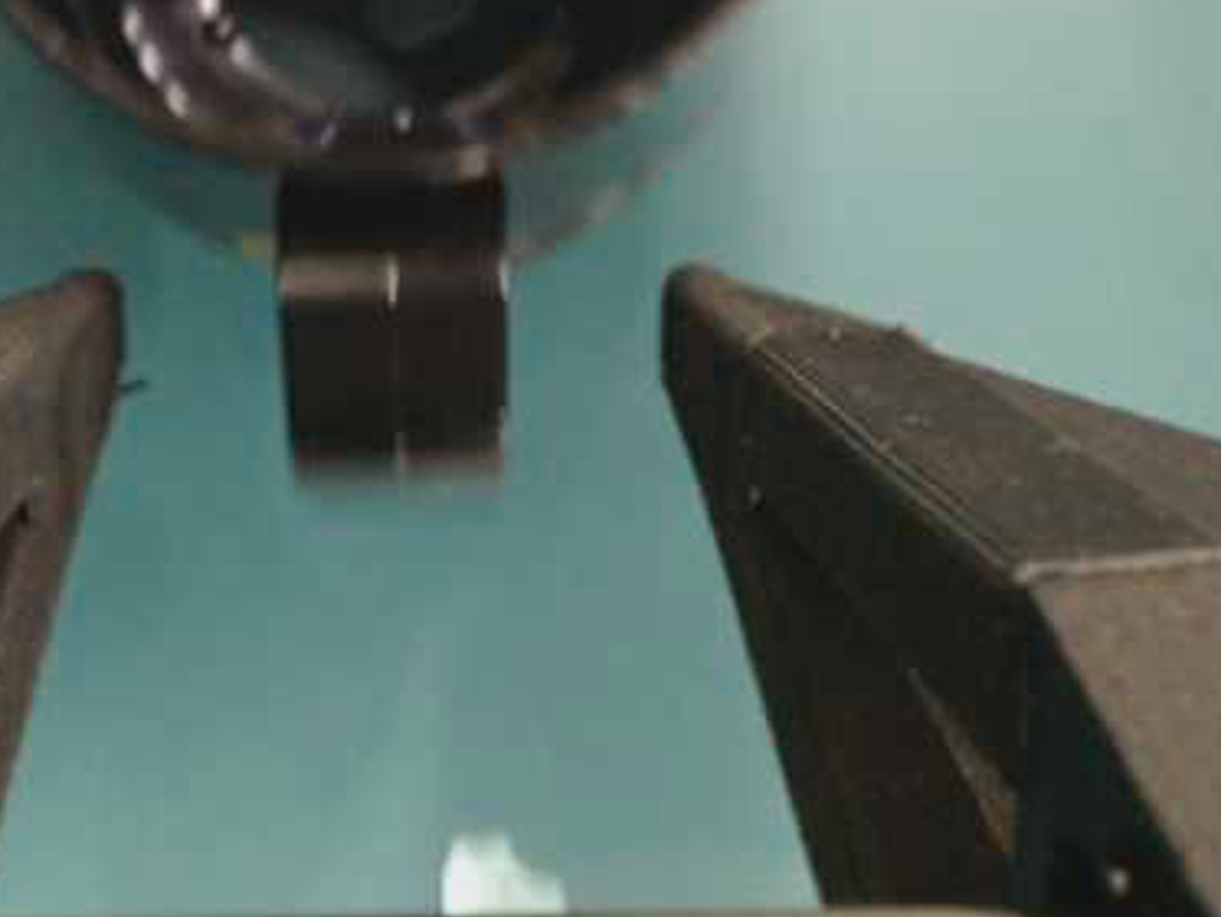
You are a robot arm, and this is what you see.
Jaw opening for the handle near [391, 352], in mm? Leave out the unit.
Answer: 16
